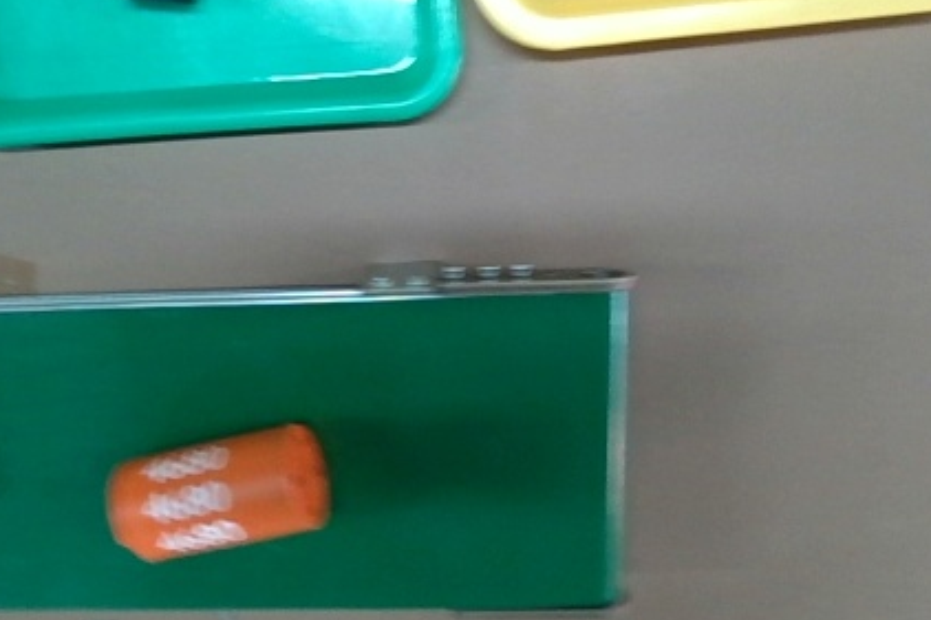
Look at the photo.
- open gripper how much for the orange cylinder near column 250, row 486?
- 4.4 cm.
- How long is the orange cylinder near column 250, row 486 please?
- 9.2 cm.
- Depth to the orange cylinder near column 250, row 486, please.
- 34.9 cm.
